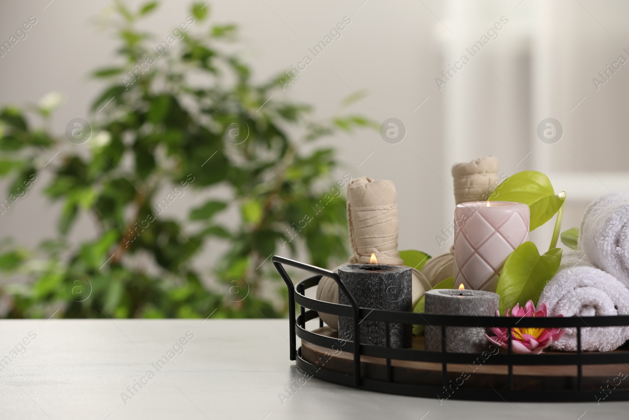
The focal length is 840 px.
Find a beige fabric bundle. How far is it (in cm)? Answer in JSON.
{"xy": [370, 236], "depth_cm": 81.5}
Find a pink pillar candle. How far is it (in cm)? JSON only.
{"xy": [486, 240], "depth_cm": 79.0}
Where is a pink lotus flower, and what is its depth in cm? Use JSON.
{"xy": [526, 334], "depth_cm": 73.3}
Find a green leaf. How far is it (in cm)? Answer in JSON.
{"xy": [531, 195], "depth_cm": 84.6}
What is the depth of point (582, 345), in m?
0.74
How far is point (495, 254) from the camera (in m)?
0.79
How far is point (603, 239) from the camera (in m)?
0.75
